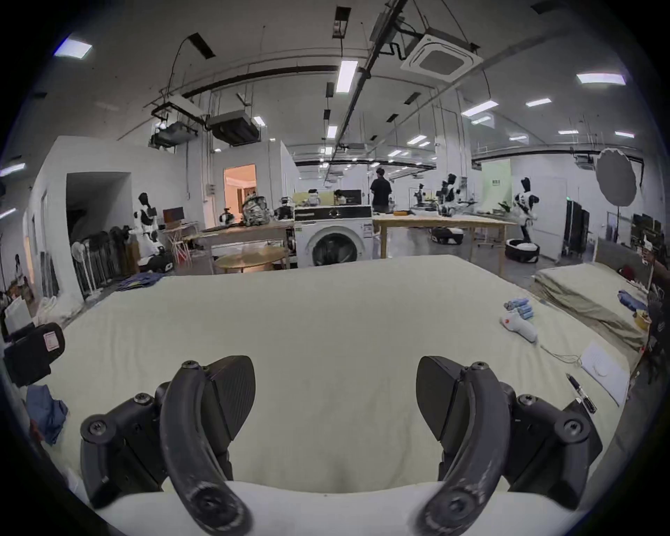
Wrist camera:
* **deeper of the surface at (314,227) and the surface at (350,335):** the surface at (314,227)
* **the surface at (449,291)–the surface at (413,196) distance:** 23.5 ft
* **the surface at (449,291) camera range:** 2.1 ft
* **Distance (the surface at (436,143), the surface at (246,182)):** 22.3 ft
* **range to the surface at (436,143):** 18.4 ft
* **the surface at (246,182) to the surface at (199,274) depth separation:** 10.1 ft
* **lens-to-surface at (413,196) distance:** 22.2 ft
